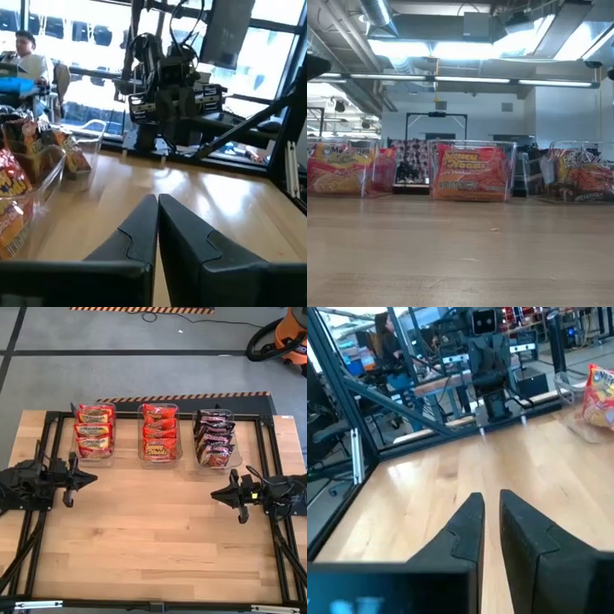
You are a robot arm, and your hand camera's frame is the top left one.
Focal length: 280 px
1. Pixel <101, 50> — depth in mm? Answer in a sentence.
It's roughly 2798 millimeters from the lens.
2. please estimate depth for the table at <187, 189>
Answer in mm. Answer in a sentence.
The table at <187, 189> sits about 615 millimeters away.
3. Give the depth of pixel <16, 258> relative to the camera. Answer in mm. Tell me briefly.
About 312 millimeters.
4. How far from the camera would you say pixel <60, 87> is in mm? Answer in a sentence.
The camera is 2683 millimeters from pixel <60, 87>.
